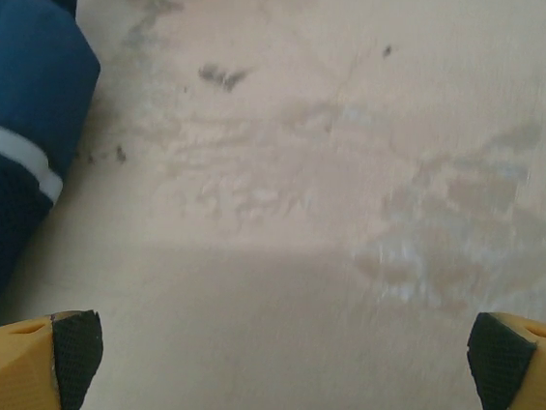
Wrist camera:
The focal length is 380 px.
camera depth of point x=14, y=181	15.2 cm
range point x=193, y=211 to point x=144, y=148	5.0 cm
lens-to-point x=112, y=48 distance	24.6 cm
